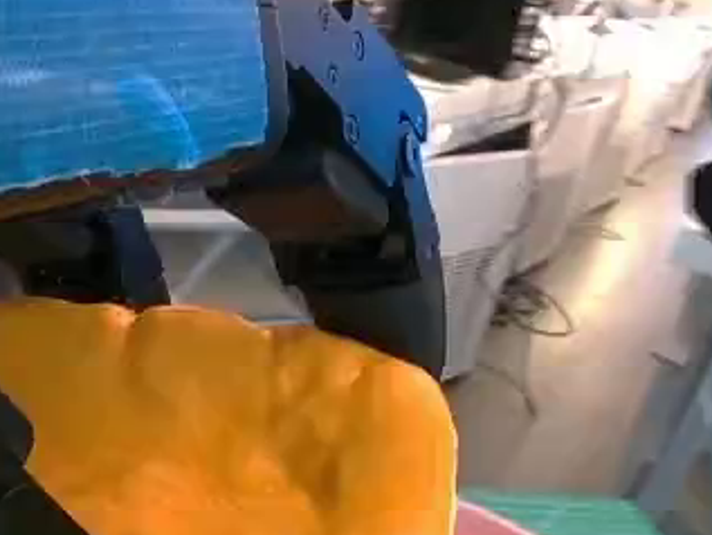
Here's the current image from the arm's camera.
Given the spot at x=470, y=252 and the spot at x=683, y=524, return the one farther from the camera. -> spot at x=470, y=252
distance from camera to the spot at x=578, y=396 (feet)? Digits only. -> 7.5
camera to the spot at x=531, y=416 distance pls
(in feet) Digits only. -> 6.9
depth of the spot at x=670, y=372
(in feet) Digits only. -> 3.9
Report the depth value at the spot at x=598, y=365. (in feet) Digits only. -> 8.2
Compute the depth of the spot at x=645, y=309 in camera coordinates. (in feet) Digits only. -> 10.0
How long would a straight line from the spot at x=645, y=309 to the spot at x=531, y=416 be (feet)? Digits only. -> 3.6
